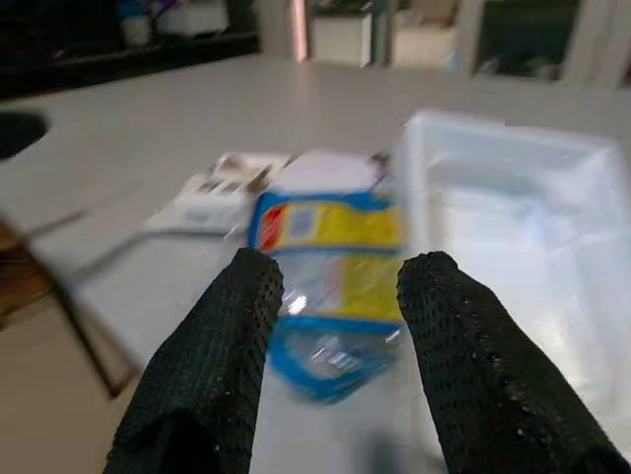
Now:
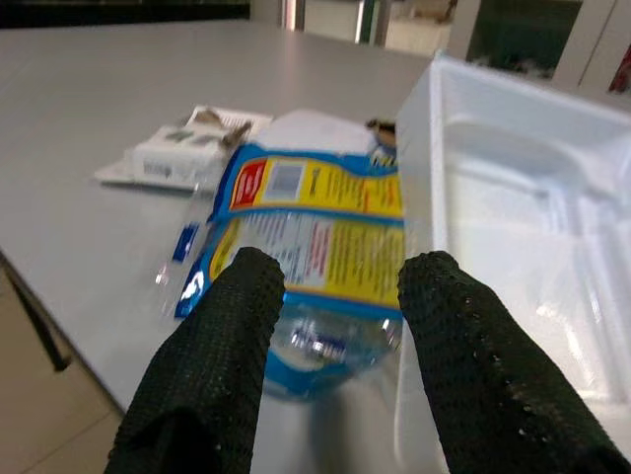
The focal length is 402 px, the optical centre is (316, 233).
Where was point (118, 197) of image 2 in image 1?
[165, 244]
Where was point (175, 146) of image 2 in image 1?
[208, 195]
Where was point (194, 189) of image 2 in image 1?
[227, 230]
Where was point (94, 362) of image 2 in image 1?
hidden
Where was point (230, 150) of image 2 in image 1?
[254, 195]
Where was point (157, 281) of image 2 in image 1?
hidden
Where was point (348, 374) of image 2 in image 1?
[363, 381]
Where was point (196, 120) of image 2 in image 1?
[222, 168]
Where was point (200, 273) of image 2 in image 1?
hidden
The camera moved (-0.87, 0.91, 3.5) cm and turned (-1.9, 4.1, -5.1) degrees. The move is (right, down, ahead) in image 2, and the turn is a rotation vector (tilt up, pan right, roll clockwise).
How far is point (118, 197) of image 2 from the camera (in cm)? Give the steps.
Match in image 1: (165, 244)
Lens distortion: small
With the camera's turn undone = (165, 244) rotated by (1.9, -4.1, 5.1) degrees = (131, 216)
Parallax in y = 216 - 197 = 19 px
Pixels from centre = 216 - 233 = -17 px
Depth = (focal length * move down - pixels from centre * move ahead) / parallax = (402 * 0.91 - (-17) * 3.5) / 19 = (365.82 - (-59.5)) / 19 = 425.32 / 19 = 22.4 cm
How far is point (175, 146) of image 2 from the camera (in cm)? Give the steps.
Match in image 1: (208, 195)
Lens distortion: small
With the camera's turn undone = (208, 195) rotated by (1.9, -4.1, 5.1) degrees = (181, 170)
Parallax in y = 170 - 146 = 24 px
Pixels from centre = 170 - 233 = -63 px
Depth = (focal length * move down - pixels from centre * move ahead) / parallax = (402 * 0.91 - (-63) * 3.5) / 24 = (365.82 - (-220.5)) / 24 = 586.32 / 24 = 24.4 cm
